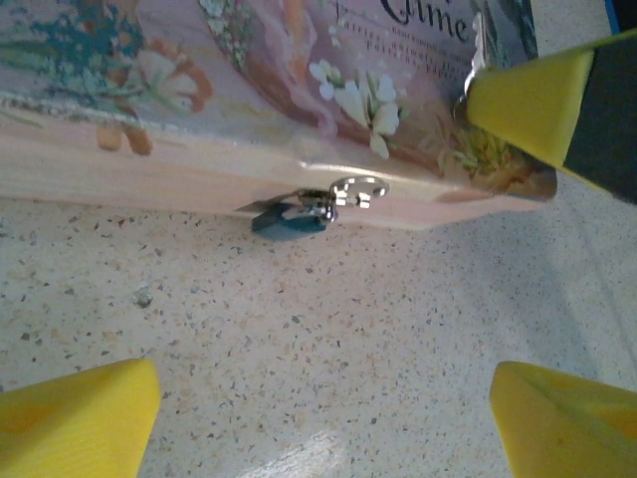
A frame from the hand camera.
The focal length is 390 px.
> What's the camera's distance to the padlock located at (x=287, y=222)? (Unit: mm) Roughly is fine.
154 millimeters from the camera.
> What's the camera's distance to the pink tin box located at (x=150, y=149)? (Unit: mm) Roughly is fine.
100 millimeters from the camera.
> What's the camera's distance to the silver hasp located at (x=353, y=192)? (Unit: mm) Roughly is fine.
135 millimeters from the camera.
> What's the camera's distance to the point at (x=511, y=351)? (Unit: mm) Roughly is fine.
289 millimeters from the camera.
> What's the camera's distance to the point at (x=442, y=137)? (Unit: mm) Roughly is fine.
145 millimeters from the camera.
> What's the camera's distance to the point at (x=147, y=150)? (Unit: mm) Roughly is fine.
101 millimeters from the camera.
